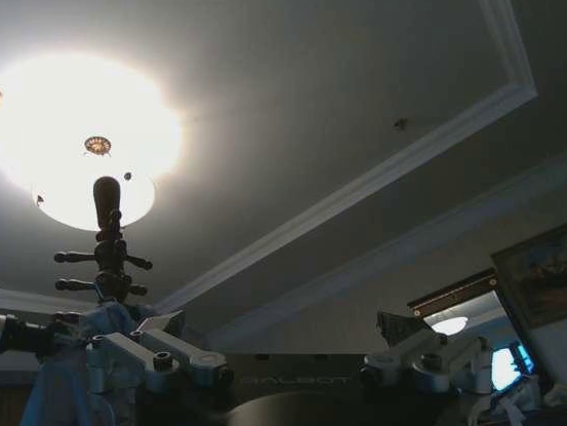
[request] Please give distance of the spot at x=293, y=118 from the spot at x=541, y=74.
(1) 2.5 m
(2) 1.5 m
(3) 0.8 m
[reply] 2
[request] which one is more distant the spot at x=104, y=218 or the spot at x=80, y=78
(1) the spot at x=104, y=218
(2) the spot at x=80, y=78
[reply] 2
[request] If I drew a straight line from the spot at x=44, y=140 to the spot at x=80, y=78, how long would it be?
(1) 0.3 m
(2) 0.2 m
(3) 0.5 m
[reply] 3
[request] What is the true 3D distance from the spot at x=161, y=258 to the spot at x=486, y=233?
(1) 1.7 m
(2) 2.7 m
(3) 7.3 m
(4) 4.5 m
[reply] 2
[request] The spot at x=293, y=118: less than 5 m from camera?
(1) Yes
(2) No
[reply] 1
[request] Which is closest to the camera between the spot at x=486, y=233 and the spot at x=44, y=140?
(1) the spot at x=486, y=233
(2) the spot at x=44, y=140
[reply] 2
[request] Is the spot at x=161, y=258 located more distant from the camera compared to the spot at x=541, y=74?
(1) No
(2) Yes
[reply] 2
